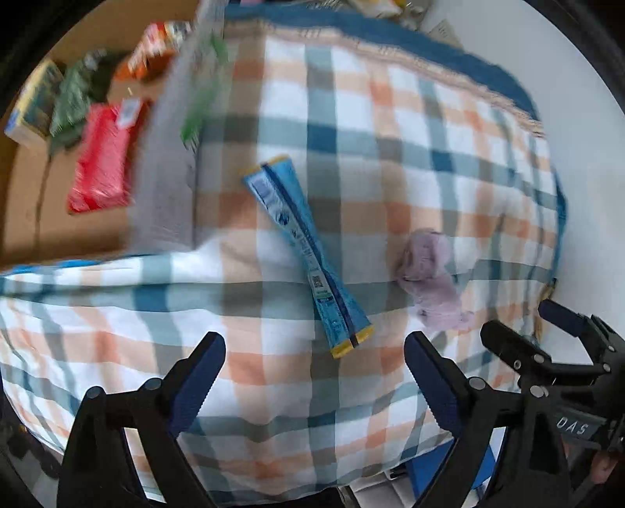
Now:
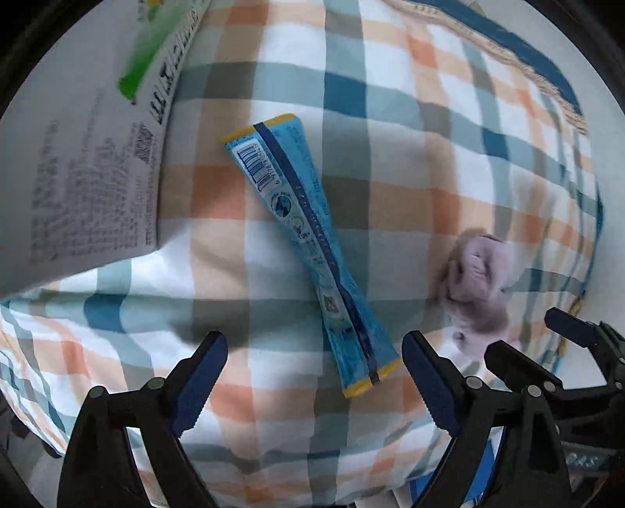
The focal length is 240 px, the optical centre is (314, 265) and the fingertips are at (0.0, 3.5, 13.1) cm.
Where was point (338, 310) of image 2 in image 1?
[322, 285]
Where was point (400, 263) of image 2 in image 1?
[366, 256]
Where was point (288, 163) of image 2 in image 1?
[285, 189]
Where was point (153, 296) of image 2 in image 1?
[191, 283]
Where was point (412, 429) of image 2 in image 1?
[398, 399]
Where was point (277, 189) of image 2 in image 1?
[279, 208]
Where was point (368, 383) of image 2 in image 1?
[350, 345]
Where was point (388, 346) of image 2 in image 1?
[362, 315]
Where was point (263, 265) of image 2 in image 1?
[270, 258]
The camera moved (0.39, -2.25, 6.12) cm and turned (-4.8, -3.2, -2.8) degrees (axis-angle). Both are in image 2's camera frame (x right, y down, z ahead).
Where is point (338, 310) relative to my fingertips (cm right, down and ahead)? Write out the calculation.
Match in image 1: (322, 285)
Lens distortion: small
Corrected for the turn = (322, 285) rotated by (4.8, 3.2, 2.8) degrees = (335, 266)
Shift in y = 266 - 310 = -44 px
Pixels from centre = 266 - 265 = 1 px
Depth = (focal length · move down - pixels from centre · move ahead) / shift = (240 · (-2.25) - 1 · 6.12) / (-44) = (-540 - 6.12) / (-44) = -546.12 / (-44) = 12.4 cm
Right of the camera = (x - centre x) · depth / focal length = (338 - 314) · 12.4 / 240 = 1.2 cm
Down from the camera = (y - centre y) · depth / focal length = (310 - 265) · 12.4 / 240 = 2.3 cm
From the fingertips = (right, down, depth) - fingertips = (1.2, 2.3, 12.4) - (0.0, 3.5, 13.1) = (1.2, -1.2, -0.7) cm
Is that point where the fingertips would close? maybe
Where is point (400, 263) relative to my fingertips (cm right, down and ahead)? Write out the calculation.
Match in image 1: (366, 256)
Lens distortion: small
Corrected for the turn = (366, 256) rotated by (4.8, 3.2, 2.8) degrees = (381, 238)
Shift in y = 238 - 263 = -25 px
Pixels from centre = 238 - 265 = -27 px
Depth = (focal length · move down - pixels from centre · move ahead) / shift = (240 · (-2.25) - (-27) · 6.12) / (-25) = (-540 - (-165.24)) / (-25) = -374.76 / (-25) = 15.0 cm
Right of the camera ≈ 5.6 cm
Down from the camera ≈ -0.1 cm
From the fingertips = (right, down, depth) - fingertips = (5.6, -0.1, 15.0) - (0.0, 3.5, 13.1) = (5.6, -3.6, 1.9) cm
Is that point where the fingertips would close? no
